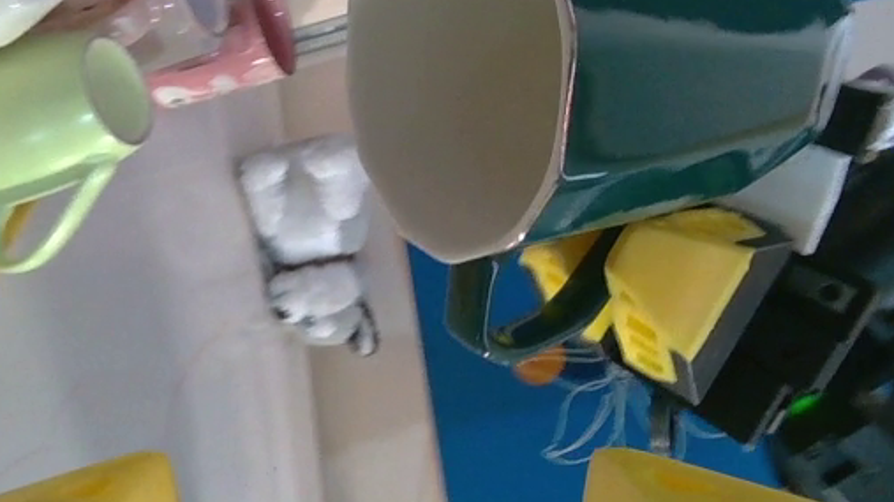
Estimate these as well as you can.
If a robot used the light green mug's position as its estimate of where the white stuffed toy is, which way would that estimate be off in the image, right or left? left
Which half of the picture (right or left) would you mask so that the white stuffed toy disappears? left
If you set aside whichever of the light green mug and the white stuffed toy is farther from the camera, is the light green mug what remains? yes
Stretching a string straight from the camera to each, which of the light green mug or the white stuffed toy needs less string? the light green mug
